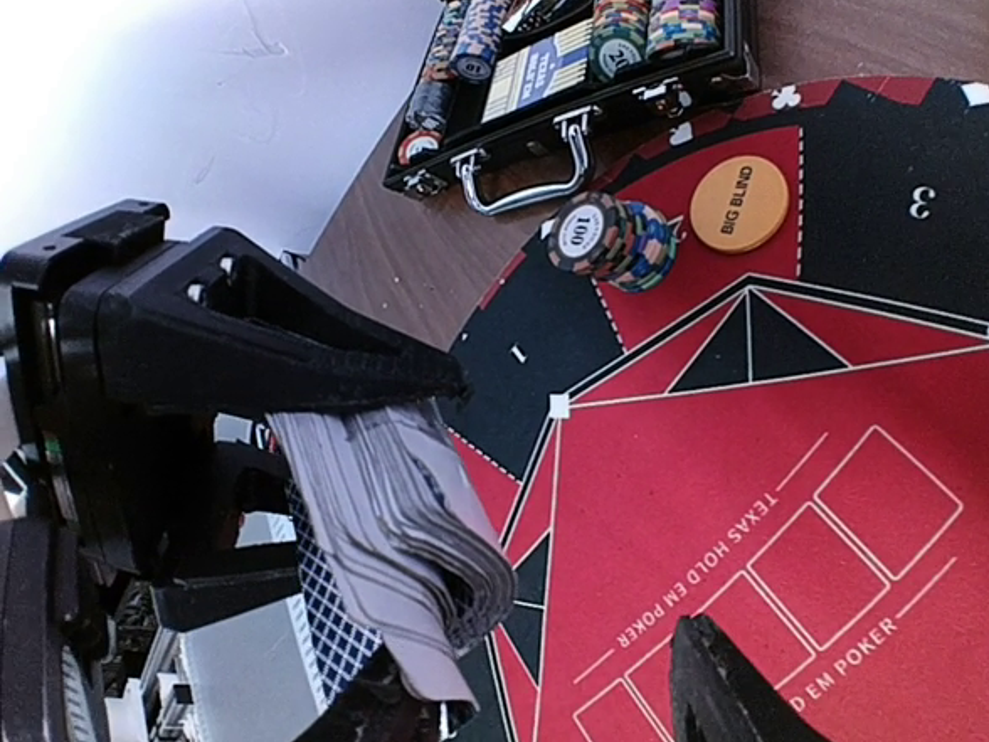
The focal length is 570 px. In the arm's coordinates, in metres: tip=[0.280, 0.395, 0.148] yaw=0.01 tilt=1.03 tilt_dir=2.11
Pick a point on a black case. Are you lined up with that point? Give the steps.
Black case: pixel (666, 90)
Where the gripper would land, going straight down: (788, 595)
Offset right in the picture ≈ -0.006 m
Offset up in the picture ≈ 0.232 m
Picture right, in the arm's axes = (cos(yaw), sin(yaw)) = (cos(0.01), sin(0.01)) = (1.000, 0.010)
Picture up, in the arm's axes = (-sin(yaw), cos(yaw)) = (-0.010, 1.000)
Move = offset right · picture right + offset up · picture up = -0.006 · (1.000, 0.010) + 0.232 · (-0.010, 1.000) = (-0.008, 0.232) m
Goal = tip + move = (0.280, 0.395) + (-0.008, 0.232) = (0.272, 0.627) m
Distance to move = √((-0.008)² + 0.232²) = 0.232 m
Lined up (within 0.02 m)? 0.232 ≥ 0.02, so no
